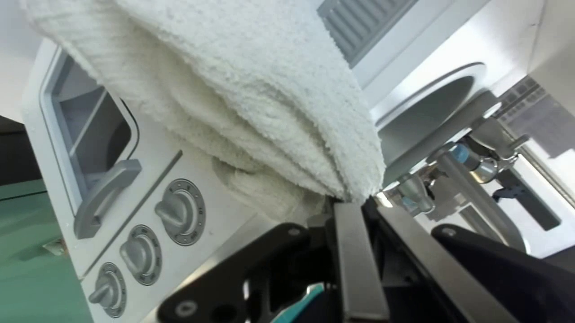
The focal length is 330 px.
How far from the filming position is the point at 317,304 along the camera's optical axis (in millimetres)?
86

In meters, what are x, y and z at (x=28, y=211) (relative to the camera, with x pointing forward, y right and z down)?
(1.367, -1.079, 0.200)

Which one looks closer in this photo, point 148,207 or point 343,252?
point 343,252

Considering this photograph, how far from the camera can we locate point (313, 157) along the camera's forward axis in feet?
0.441

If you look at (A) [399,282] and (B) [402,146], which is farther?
(B) [402,146]

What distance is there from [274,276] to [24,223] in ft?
5.586

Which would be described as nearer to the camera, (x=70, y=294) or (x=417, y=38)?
(x=417, y=38)

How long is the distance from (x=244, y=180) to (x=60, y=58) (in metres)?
0.388

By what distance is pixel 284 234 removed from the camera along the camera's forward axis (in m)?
0.116

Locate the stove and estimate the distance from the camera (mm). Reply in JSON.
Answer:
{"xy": [148, 181], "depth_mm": 312}

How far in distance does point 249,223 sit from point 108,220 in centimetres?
19.9

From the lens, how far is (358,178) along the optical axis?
5.52 inches

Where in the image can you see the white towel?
(278, 103)

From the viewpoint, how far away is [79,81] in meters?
0.416

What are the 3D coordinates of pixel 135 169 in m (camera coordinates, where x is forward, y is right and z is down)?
(0.316, -0.147, 0.006)

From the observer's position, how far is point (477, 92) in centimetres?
32.1

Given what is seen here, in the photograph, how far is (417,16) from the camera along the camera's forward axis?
169mm

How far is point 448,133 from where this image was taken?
1.148 ft

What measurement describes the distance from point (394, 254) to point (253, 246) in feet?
0.164
